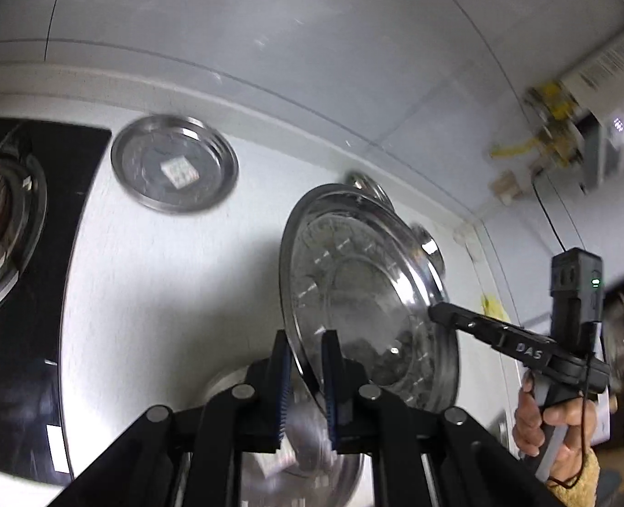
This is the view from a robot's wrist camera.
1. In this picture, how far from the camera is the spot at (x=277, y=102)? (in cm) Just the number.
38.7
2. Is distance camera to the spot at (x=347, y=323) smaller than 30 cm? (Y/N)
Y
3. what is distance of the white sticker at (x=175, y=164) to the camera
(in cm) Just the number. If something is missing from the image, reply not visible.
31.7
